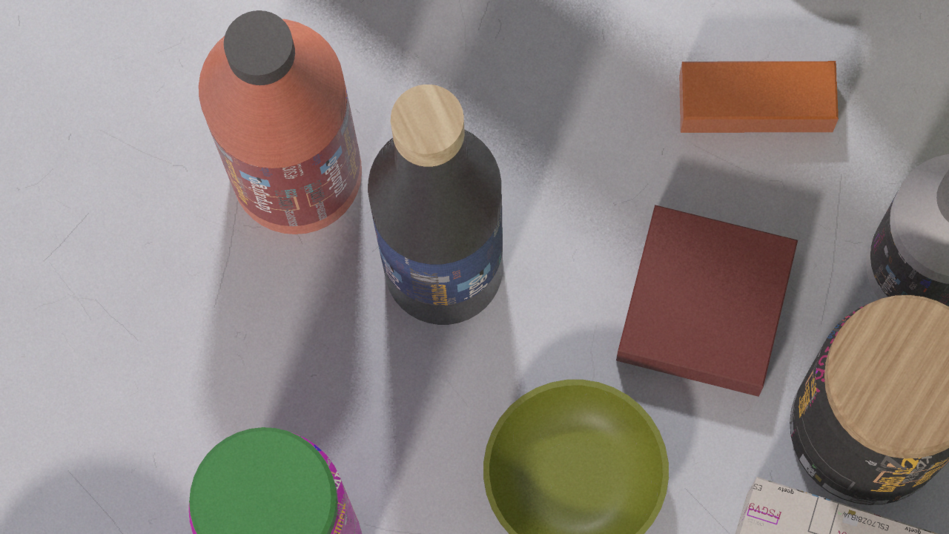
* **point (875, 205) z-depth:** 1170 mm
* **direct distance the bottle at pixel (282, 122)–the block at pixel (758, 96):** 264 mm
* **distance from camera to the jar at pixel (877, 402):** 1015 mm
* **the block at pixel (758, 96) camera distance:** 1162 mm
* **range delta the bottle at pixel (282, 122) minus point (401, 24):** -167 mm
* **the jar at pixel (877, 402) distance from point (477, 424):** 219 mm
